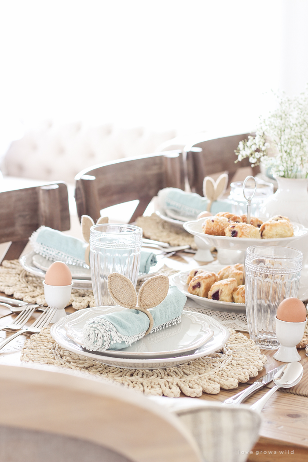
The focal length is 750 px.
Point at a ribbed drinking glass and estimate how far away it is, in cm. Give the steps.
Position in the image: (269, 288)
Edges: (259, 345), (277, 246)
Size in pixels = √((277 − 259)² + (345 − 246)²) = 101 px
Real size ≈ 16.1 cm
Depth = focal length × real size / size in pixels = 750 × 16.1 / 101 = 119.6 cm
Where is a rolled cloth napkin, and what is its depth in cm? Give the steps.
Position in the image: (72, 249)
Edges: (29, 240), (154, 265)
Size in pixels = √((154 − 29)² + (265 − 240)²) = 127 px
Real size ≈ 25.9 cm
Depth = focal length × real size / size in pixels = 750 × 25.9 / 127 = 153.0 cm
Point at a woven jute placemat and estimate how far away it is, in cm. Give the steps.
Position in the image: (161, 379)
Edges: (20, 359), (257, 372)
Size in pixels = √((257 − 20)² + (372 − 359)²) = 237 px
Real size ≈ 34.3 cm
Depth = focal length × real size / size in pixels = 750 × 34.3 / 237 = 108.5 cm
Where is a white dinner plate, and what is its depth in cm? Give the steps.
Position in the image: (150, 362)
Edges: (53, 337), (222, 345)
Size in pixels = √((222 − 53)² + (345 − 337)²) = 169 px
Real size ≈ 24.6 cm
Depth = focal length × real size / size in pixels = 750 × 24.6 / 169 = 109.2 cm
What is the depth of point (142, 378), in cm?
106.2
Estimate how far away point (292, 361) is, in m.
1.13
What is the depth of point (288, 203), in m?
1.50
